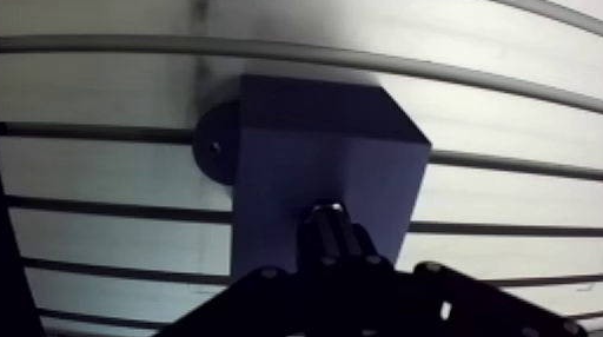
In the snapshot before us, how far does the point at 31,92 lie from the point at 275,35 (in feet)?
0.44

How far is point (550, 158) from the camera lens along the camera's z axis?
269 mm

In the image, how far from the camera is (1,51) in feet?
0.65

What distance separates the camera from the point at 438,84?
9.33 inches

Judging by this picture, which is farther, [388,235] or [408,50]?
[408,50]

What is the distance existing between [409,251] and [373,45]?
13.9cm

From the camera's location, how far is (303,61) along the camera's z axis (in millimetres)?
225

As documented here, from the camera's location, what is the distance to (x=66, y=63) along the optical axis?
20.6 centimetres

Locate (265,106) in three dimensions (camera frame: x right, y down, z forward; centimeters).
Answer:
(-1.5, -2.5, 18.5)

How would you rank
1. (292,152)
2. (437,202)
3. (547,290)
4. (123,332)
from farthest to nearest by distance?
(547,290) > (123,332) > (437,202) > (292,152)

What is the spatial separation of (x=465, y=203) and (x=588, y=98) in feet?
0.38

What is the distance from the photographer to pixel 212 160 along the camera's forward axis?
9.07 inches

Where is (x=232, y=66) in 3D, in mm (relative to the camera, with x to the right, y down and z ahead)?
(-34, -51, 220)

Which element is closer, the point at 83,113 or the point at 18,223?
the point at 83,113

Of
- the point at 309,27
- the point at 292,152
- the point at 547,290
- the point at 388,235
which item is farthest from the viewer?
the point at 547,290

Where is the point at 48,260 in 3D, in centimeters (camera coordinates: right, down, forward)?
(-17.2, 6.3, 27.1)

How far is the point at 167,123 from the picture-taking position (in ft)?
0.75

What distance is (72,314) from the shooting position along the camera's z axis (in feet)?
0.97

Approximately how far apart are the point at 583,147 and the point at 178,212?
27.3cm

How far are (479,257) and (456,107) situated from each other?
120 millimetres

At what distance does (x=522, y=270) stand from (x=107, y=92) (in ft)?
1.03

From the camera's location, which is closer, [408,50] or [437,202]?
[408,50]

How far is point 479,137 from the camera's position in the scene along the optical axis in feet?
0.84
